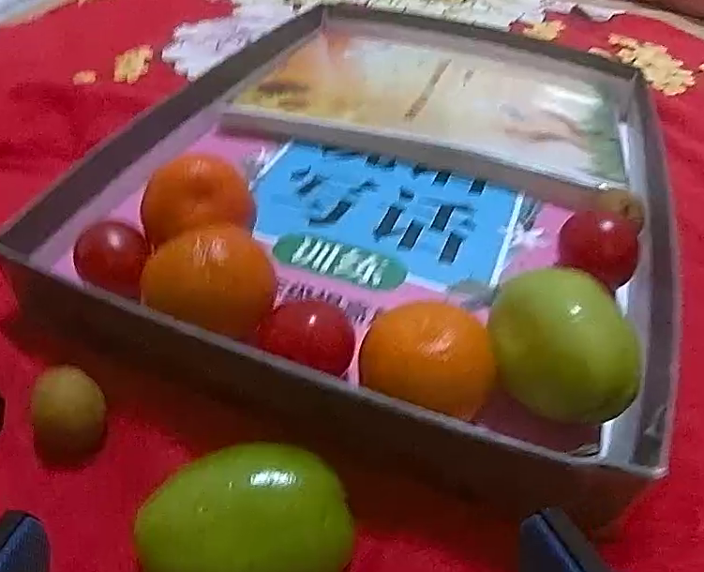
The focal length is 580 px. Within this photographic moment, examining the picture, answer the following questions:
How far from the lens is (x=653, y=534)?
13.5cm

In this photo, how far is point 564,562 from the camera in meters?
0.09

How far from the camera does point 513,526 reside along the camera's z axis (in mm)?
143

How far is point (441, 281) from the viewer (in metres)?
0.21

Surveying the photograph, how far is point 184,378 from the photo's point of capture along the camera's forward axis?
0.17 m

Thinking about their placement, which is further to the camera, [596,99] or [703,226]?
[596,99]

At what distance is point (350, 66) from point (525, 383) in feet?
0.83

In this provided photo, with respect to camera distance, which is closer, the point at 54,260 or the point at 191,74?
the point at 54,260

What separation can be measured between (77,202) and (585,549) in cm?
21.7

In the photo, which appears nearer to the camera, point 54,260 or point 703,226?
point 54,260

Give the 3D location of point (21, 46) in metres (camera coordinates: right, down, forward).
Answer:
(-0.281, -0.221, 0.415)

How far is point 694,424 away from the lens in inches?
6.34

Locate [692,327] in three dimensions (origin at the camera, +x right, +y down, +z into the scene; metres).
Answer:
(0.131, 0.012, 0.192)

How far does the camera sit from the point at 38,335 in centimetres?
18.9

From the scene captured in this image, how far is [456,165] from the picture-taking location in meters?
0.26

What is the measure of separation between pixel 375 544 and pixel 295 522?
32 mm

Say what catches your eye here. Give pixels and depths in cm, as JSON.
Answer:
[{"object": "large green fruit", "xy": [245, 528], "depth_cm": 11.9}]

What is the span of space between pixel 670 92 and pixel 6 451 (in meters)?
0.43
